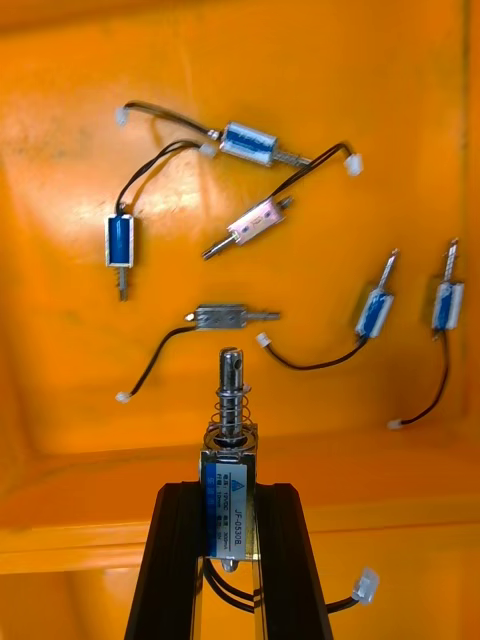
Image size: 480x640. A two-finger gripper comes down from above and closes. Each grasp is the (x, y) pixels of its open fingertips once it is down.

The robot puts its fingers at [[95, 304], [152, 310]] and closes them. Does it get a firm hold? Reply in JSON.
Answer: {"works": false, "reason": "slips"}

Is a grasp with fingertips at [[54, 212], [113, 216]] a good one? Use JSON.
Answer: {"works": false, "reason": "finger_hits_object"}

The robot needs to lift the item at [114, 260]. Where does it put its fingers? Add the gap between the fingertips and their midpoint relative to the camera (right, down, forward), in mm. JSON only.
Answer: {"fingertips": [[95, 257], [153, 261]], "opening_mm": 37, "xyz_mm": [-65, -31, 242]}

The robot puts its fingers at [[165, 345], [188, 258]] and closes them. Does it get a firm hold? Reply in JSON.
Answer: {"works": false, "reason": "misses"}

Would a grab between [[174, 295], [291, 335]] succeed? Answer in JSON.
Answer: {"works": true}

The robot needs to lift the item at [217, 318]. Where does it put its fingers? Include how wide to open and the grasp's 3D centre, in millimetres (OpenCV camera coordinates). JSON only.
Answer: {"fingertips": [[233, 286], [233, 341]], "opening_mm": 36, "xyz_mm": [2, 2, 246]}

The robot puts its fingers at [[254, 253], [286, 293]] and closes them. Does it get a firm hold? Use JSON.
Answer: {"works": false, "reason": "misses"}

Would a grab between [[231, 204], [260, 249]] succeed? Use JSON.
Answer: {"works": true}

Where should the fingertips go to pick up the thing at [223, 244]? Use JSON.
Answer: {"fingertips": [[230, 199], [262, 253]]}

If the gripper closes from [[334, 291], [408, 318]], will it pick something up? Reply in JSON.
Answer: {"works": true}

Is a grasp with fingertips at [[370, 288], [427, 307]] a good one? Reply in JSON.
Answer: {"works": false, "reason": "finger_hits_object"}

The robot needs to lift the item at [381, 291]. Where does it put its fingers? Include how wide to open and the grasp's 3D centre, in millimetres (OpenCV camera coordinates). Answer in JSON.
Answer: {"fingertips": [[341, 299], [398, 319]], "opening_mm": 37, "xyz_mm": [86, 0, 242]}

